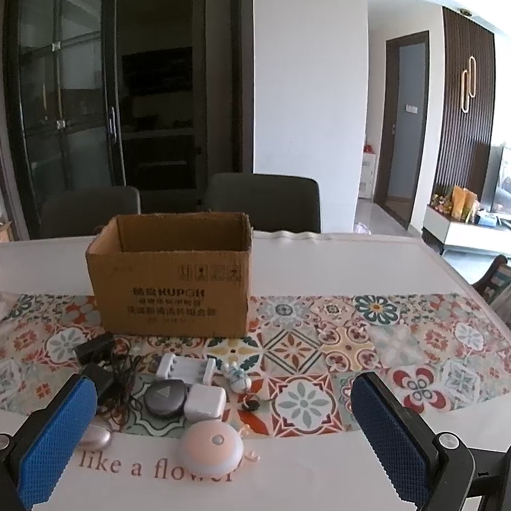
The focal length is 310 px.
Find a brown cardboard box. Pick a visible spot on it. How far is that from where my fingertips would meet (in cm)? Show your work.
Where the fingertips would meet: at (224, 372), depth ≈ 12.9 cm
Brown cardboard box: at (163, 273), depth ≈ 41.2 cm
Forward = object depth - fingertip depth = 41.2 - 12.9 = 28.3 cm
Right of the fingertips ≈ -8.1 cm
Down from the fingertips ≈ -5.5 cm
Total distance = √(forward² + right² + down²) = √(28.3² + (-8.1)² + (-5.5)²) = 29.9 cm
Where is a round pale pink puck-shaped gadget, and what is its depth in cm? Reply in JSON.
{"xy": [210, 449], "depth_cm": 29.2}
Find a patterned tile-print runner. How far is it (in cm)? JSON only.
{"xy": [436, 350], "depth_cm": 43.4}
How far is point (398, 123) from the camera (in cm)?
293.4
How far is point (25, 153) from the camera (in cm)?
152.7
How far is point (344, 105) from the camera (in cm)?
130.8
